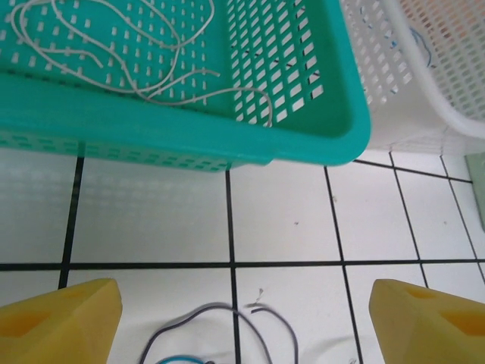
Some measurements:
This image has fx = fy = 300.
In this photo, the way the white basket at pixel (413,60) must go, left or right, to reach the teal basket at pixel (298,56) is left.
Gripper direction (vertical, image) to get away from the white basket at pixel (413,60): down.
